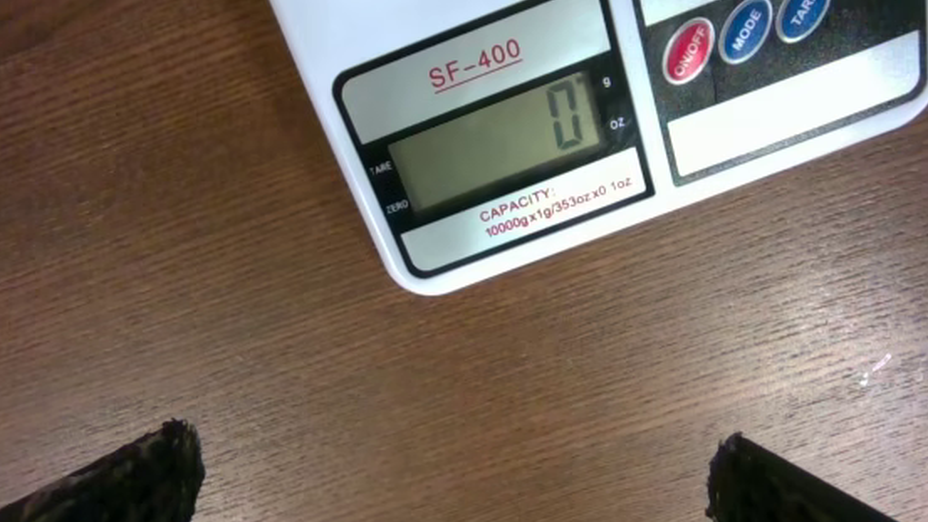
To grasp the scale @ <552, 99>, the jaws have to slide right.
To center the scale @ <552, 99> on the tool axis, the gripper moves 22 millimeters right and 51 millimeters up.
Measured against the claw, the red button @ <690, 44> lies right.
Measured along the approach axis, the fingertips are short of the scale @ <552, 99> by 70 millimeters.
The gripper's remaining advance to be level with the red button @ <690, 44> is 73 millimeters.
